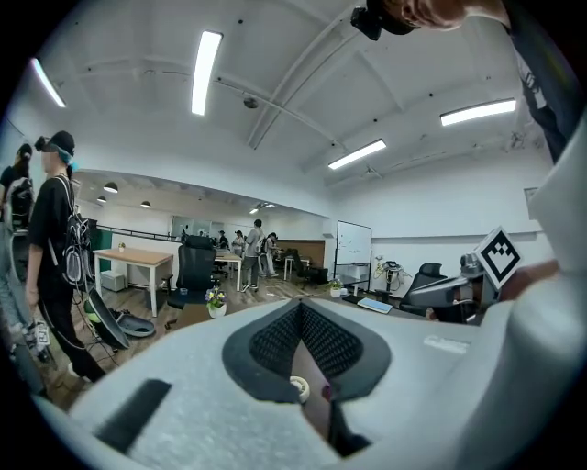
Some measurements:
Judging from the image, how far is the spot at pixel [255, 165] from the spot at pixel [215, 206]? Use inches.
~124.4 in
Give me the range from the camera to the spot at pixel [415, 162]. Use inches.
~91.8 in
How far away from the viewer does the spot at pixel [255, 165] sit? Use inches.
~121.5 in
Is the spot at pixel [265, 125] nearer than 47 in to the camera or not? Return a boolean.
false
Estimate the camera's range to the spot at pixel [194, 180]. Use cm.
~235.2 cm
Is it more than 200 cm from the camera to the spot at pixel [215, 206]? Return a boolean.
true
